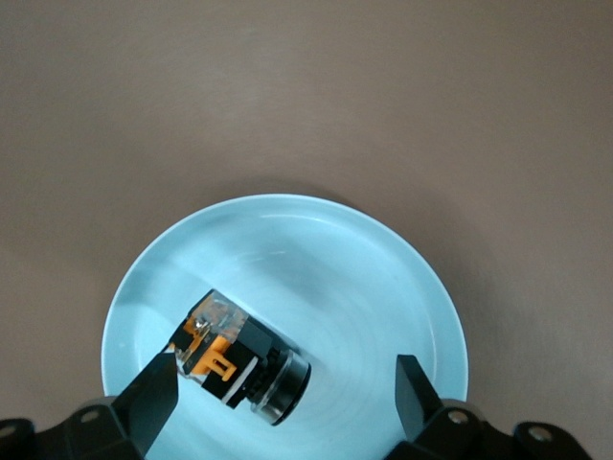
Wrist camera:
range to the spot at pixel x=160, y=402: 13.6 centimeters.
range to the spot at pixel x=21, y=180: 20.2 centimeters.
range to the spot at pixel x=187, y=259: 19.7 centimeters.
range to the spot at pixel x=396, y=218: 19.4 centimeters.
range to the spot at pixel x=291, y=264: 19.7 centimeters.
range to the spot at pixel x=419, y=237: 19.5 centimeters.
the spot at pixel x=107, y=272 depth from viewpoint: 20.7 centimeters.
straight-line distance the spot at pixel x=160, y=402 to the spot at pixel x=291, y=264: 8.9 centimeters.
